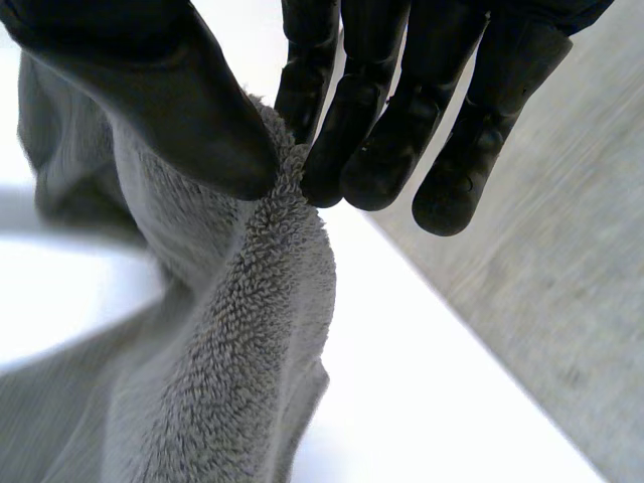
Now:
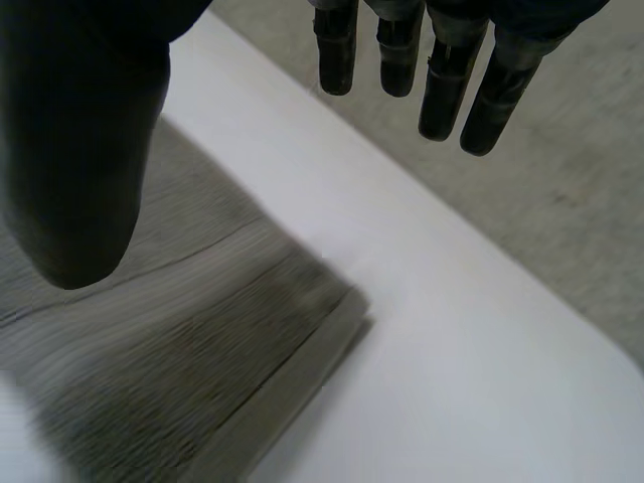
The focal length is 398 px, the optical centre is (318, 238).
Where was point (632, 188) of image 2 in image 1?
out of view
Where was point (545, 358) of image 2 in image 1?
out of view
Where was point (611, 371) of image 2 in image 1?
out of view
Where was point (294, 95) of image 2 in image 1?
[431, 311]
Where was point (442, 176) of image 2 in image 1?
[585, 430]
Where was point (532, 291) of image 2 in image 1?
out of view
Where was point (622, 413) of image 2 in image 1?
out of view
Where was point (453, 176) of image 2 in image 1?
[599, 435]
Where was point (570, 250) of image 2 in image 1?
out of view
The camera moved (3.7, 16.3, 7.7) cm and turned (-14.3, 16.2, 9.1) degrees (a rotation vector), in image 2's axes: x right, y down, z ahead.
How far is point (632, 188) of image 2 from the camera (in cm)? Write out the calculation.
Same point in image 1: out of view, so can't triangulate
Depth ≈ 49.8 cm
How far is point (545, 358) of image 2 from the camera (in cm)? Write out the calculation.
Same point in image 1: out of view, so can't triangulate
Depth ≈ 46.2 cm
